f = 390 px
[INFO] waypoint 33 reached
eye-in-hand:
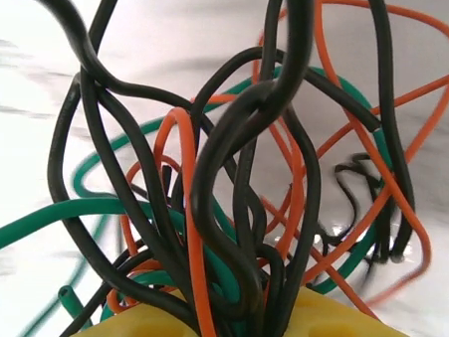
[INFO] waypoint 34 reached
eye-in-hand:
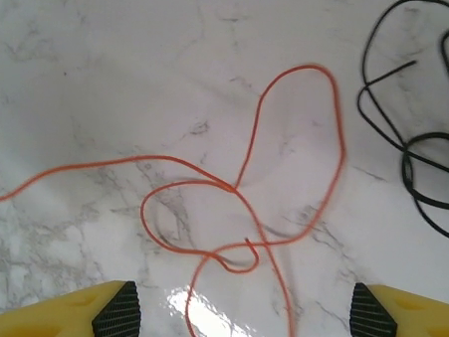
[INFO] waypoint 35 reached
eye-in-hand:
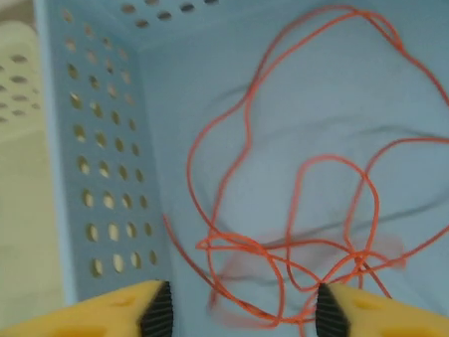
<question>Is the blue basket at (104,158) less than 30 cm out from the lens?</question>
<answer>Yes</answer>
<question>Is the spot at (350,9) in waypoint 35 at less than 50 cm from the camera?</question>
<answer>Yes</answer>
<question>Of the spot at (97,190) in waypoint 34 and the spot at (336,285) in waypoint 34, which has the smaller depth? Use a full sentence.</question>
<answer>Of the spot at (97,190) in waypoint 34 and the spot at (336,285) in waypoint 34, the one in front from the camera's view is the spot at (336,285) in waypoint 34.</answer>
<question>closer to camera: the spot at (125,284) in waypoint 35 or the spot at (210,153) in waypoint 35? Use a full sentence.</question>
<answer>Depth-wise, of the spot at (125,284) in waypoint 35 and the spot at (210,153) in waypoint 35, the nearer is the spot at (125,284) in waypoint 35.</answer>
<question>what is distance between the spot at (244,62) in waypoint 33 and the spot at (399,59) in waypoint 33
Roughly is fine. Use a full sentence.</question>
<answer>The segment joining the spot at (244,62) in waypoint 33 and the spot at (399,59) in waypoint 33 has a length of 4 cm.</answer>
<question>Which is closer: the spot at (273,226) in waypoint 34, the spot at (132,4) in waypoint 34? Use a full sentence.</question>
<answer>The nearer to the camera, of the spot at (273,226) in waypoint 34 and the spot at (132,4) in waypoint 34, is the spot at (273,226) in waypoint 34.</answer>
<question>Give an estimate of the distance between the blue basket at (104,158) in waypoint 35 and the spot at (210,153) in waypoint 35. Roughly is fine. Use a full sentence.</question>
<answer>The direct distance between the blue basket at (104,158) in waypoint 35 and the spot at (210,153) in waypoint 35 works out to 6 cm.</answer>
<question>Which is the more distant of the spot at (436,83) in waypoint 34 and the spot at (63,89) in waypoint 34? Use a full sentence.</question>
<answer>Between the spot at (63,89) in waypoint 34 and the spot at (436,83) in waypoint 34, the one that lies farther from the camera is the spot at (63,89) in waypoint 34.</answer>
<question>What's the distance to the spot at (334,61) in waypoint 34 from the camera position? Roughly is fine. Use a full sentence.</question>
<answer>Relative to the camera, the spot at (334,61) in waypoint 34 sits at a depth of 21 cm.</answer>
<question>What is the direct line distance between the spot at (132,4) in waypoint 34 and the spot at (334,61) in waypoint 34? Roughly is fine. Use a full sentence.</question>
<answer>The real-world distance between the spot at (132,4) in waypoint 34 and the spot at (334,61) in waypoint 34 is approximately 16 cm.</answer>
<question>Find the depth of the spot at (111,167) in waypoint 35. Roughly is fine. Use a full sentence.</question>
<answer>The spot at (111,167) in waypoint 35 appears at a camera distance of 19 cm.</answer>
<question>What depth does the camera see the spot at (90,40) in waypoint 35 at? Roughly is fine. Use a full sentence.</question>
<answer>The distance between the lens and the spot at (90,40) in waypoint 35 is 20 cm.</answer>
